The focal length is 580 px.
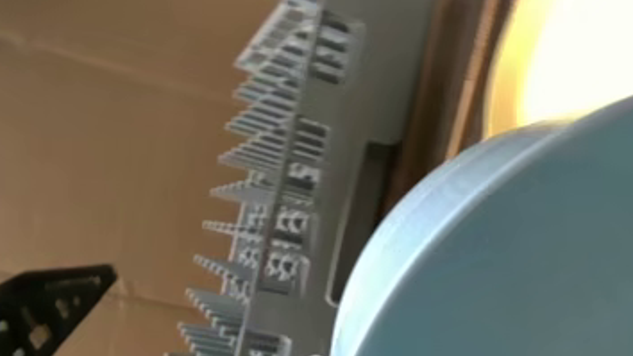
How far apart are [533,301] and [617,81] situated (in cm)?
19.9

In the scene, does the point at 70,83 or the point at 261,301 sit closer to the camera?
the point at 261,301

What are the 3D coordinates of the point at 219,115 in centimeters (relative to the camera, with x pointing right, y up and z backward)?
(-17.5, 11.1, -105.1)

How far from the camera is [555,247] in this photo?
12.5 cm

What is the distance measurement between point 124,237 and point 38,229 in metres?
0.138

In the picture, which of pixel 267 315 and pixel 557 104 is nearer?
pixel 557 104

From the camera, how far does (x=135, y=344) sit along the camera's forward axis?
1.008m

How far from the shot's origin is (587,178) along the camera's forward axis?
11.8cm

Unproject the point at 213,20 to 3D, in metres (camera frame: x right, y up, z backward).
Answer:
(-0.183, 0.277, -1.054)

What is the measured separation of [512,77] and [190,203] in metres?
0.764

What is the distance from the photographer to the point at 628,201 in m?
0.123

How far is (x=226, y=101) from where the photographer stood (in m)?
1.057

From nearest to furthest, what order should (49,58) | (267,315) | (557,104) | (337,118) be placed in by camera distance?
(557,104) → (267,315) → (337,118) → (49,58)

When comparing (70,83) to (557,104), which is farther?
(70,83)

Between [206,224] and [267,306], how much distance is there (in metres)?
0.572

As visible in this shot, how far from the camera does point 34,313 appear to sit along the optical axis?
1.263 feet

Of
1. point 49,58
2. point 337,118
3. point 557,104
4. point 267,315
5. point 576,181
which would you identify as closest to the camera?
point 576,181

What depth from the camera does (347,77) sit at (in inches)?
20.44

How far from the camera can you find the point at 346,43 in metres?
0.522

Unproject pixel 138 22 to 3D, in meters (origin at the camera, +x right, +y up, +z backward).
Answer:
(-0.305, 0.265, -1.014)

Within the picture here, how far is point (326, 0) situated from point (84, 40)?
2.024 feet

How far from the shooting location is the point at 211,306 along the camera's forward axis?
0.791m
